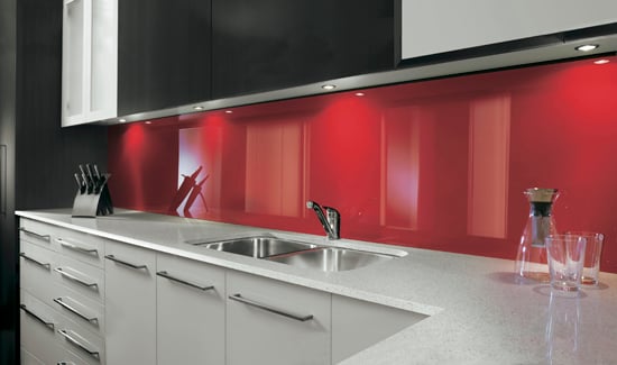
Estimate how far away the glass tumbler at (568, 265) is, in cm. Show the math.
Opposite edges: (566, 234), (566, 295)
True size ≈ 15.9 cm
Apparent size = 295 − 234 = 61 px
Focal length ≈ 470 px
Depth = focal length × true size / apparent size = 470 × 15.9 / 61 = 122.5 cm
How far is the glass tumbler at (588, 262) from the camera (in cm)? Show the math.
Opposite edges: (585, 232), (585, 285)
True size ≈ 14.5 cm
Apparent size = 285 − 232 = 53 px
Depth = focal length × true size / apparent size = 470 × 14.5 / 53 = 128.6 cm
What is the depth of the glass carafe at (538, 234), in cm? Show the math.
Opposite edges: (543, 188), (532, 281)
True size ≈ 27.5 cm
Apparent size = √((543 − 532)² + (281 − 188)²) = 94 px
Depth = focal length × true size / apparent size = 470 × 27.5 / 94 = 137.5 cm
